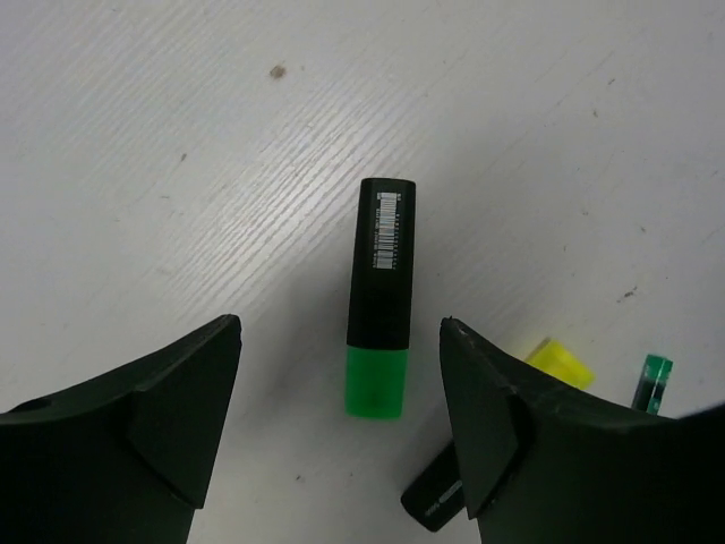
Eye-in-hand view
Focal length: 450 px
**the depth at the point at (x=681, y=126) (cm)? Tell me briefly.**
Around 19.8cm.

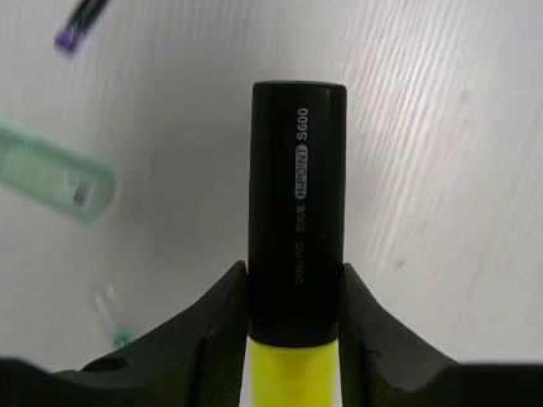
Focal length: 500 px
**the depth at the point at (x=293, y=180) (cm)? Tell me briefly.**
Around 12.7cm.

